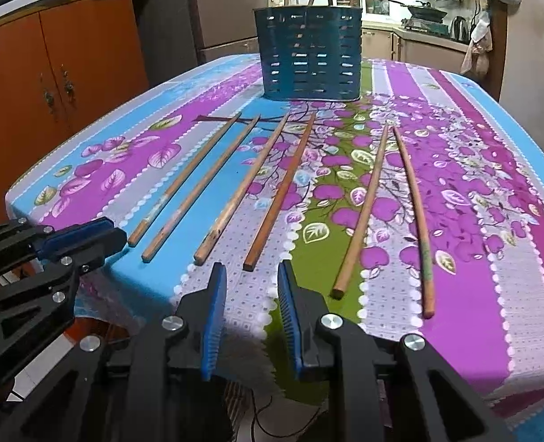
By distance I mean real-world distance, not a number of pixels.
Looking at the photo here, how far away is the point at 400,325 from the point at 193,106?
405mm

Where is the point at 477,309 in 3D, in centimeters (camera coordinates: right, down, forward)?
(12.3, 5.4, 12.2)

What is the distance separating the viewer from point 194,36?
835mm

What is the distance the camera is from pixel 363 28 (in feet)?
7.788

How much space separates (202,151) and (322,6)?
0.244 m

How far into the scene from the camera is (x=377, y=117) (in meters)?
0.314

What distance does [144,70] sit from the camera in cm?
91.2

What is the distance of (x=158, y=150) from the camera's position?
289mm

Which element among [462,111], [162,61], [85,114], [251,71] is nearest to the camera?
[462,111]

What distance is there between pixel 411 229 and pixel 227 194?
143 mm

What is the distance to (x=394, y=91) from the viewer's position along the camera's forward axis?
401 millimetres

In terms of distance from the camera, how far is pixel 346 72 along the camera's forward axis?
330mm

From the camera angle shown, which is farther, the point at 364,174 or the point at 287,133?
the point at 287,133

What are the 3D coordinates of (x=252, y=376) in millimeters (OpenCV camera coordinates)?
(-10, 92, 142)

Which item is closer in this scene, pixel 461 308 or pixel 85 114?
pixel 461 308

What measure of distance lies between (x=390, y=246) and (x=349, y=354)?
0.381 ft

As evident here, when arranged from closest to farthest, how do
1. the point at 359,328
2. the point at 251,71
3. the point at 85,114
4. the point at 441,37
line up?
the point at 359,328 < the point at 251,71 < the point at 85,114 < the point at 441,37

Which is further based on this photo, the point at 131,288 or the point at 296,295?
the point at 131,288

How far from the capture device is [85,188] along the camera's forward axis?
0.246 m

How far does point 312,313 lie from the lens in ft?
0.283

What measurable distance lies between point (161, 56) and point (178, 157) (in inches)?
39.08

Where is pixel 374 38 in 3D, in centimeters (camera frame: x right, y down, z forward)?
(117.9, -198.6, 237.4)

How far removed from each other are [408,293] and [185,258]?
13.9 centimetres
